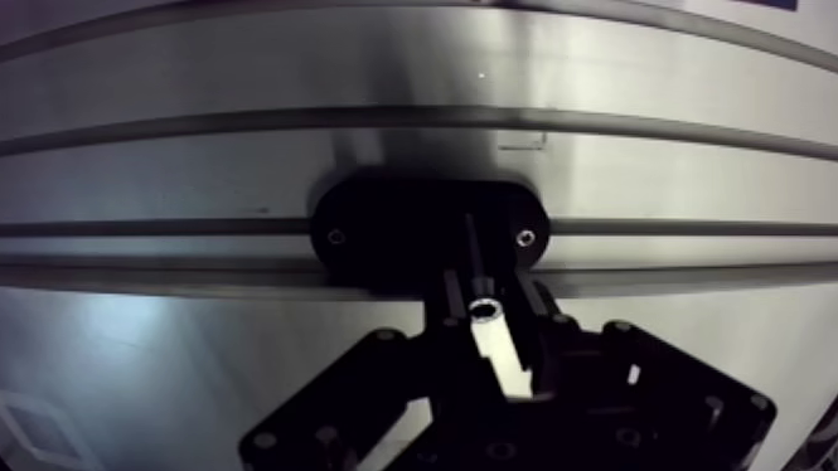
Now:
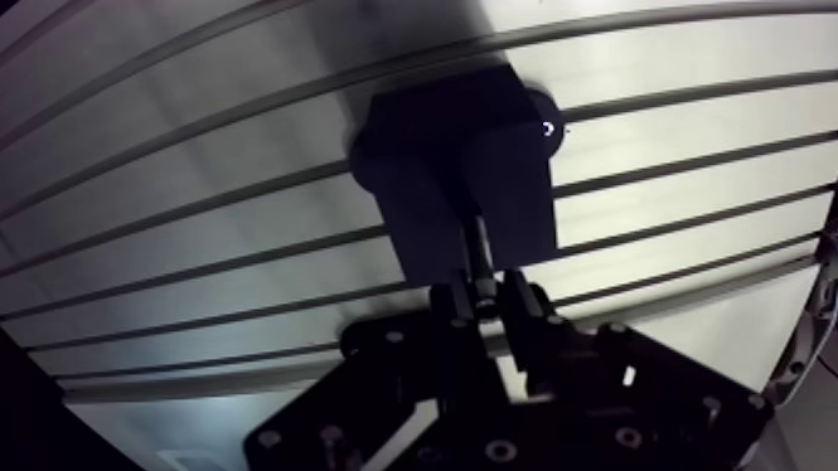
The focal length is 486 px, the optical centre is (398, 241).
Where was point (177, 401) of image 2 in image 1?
[22, 293]
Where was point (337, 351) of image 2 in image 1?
[303, 242]
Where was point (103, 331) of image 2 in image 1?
out of view
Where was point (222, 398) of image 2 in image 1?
[88, 299]
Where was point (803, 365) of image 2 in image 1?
out of view
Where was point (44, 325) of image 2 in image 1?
out of view
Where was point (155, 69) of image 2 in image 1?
out of view
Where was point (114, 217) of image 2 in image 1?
out of view
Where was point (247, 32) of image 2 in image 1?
out of view
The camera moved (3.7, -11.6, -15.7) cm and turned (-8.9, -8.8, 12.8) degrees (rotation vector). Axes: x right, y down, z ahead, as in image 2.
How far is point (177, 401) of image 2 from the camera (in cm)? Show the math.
Same point in image 1: (22, 293)
Lens distortion: too large to triangulate
Estimated depth ≈ 41.5 cm
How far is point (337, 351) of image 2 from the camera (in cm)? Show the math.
Same point in image 1: (303, 242)
Lens distortion: small
With the camera's turn undone = (303, 242) rotated by (8.9, 8.8, -12.8) degrees = (372, 180)
Shift in y = 180 − 351 = -171 px
Pixels from centre = 180 − 241 = -61 px
Depth = (focal length × move down − pixels from centre × move ahead) ÷ shift = (486 × (-11.6) − (-61) × (-15.7)) ÷ (-171) = (-5637.6 − 957.7) ÷ (-171) = -6595.3 ÷ (-171) = 38.6 cm
